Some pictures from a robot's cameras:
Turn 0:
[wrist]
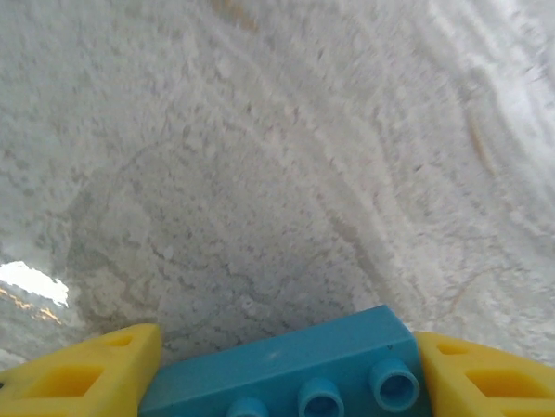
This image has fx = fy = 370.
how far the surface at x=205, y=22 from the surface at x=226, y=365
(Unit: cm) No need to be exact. 9 centimeters.
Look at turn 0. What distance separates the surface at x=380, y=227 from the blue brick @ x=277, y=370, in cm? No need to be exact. 6 centimeters.
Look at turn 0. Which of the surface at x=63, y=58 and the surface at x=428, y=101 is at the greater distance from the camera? The surface at x=428, y=101.
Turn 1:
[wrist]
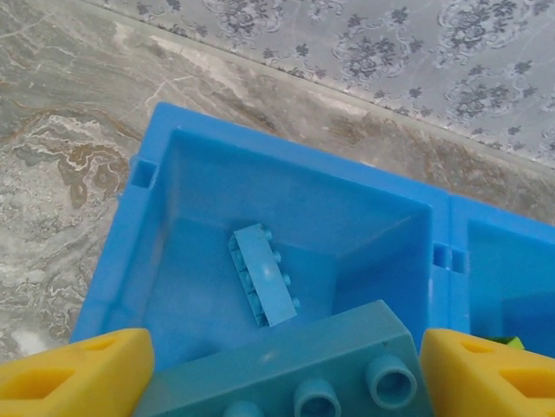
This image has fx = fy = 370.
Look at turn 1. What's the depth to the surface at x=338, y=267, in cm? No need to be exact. 27 centimeters.
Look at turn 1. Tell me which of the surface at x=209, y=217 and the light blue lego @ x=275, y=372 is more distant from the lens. The surface at x=209, y=217.
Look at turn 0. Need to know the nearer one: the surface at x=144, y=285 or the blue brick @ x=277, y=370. The blue brick @ x=277, y=370.
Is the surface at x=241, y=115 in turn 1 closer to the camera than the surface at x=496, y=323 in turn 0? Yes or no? No.
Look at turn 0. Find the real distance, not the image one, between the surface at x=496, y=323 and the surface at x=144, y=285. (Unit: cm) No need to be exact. 13 centimeters.
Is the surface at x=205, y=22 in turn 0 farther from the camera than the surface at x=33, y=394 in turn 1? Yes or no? Yes.
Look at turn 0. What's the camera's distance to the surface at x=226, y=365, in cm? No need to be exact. 8 centimeters.
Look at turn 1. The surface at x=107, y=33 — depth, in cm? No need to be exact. 30 centimeters.
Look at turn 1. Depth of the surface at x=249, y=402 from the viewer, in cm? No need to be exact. 7 centimeters.
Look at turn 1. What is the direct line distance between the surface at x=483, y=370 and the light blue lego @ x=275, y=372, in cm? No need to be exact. 4 centimeters.
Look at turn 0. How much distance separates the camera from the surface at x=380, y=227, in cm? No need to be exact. 12 centimeters.
